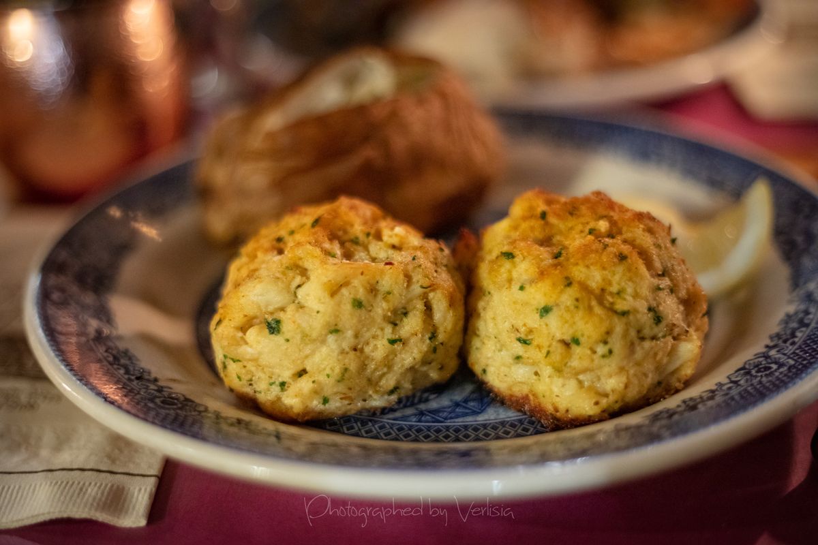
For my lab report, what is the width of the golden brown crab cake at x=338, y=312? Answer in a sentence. The golden brown crab cake at x=338, y=312 is roughly 7.0 cm across.
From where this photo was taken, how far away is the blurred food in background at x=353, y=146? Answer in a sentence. From where the picture was taken, the blurred food in background at x=353, y=146 is about 39.0 cm away.
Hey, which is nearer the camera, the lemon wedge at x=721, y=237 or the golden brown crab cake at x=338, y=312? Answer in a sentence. Of the lemon wedge at x=721, y=237 and the golden brown crab cake at x=338, y=312, the one in front from the camera's view is the golden brown crab cake.
